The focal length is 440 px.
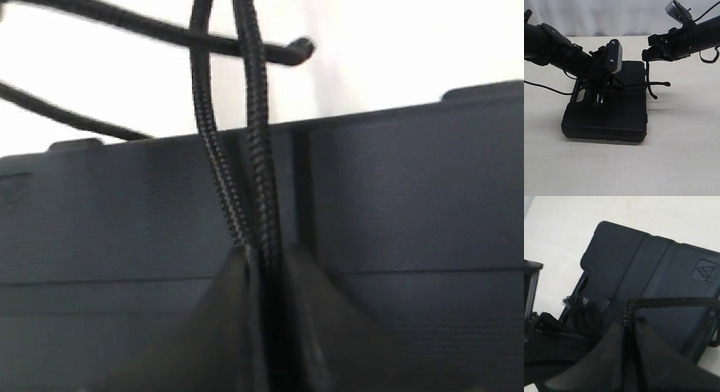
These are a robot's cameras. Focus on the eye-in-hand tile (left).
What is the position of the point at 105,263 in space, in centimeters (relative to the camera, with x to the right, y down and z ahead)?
(-5.6, 2.4, 16.1)

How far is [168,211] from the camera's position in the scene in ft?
0.518

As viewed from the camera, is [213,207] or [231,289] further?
[213,207]

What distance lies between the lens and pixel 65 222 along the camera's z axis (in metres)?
0.173

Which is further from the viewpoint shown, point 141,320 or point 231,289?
point 141,320

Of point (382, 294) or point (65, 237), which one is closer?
point (382, 294)

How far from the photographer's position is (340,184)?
0.136 m

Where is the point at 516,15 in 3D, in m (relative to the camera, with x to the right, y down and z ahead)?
(0.121, -0.086, 0.206)

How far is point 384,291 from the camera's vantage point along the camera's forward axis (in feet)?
0.405

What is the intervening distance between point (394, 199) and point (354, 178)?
13 millimetres

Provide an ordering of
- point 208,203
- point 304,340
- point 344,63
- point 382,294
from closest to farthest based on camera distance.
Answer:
1. point 304,340
2. point 382,294
3. point 208,203
4. point 344,63

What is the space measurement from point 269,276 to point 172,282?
0.057m

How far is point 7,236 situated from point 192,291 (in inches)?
3.47

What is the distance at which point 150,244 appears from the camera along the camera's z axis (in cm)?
15.7

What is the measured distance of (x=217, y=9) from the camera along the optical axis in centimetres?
26.8

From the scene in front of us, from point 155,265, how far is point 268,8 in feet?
0.568

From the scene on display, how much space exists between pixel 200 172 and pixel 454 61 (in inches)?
5.44

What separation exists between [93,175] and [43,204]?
2.5 centimetres

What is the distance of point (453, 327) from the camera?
0.115 m

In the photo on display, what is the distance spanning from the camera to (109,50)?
0.288 m

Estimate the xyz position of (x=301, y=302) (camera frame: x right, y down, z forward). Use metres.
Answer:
(0.008, 0.020, 0.085)

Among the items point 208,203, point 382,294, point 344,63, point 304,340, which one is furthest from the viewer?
point 344,63

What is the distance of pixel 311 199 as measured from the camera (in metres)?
0.138
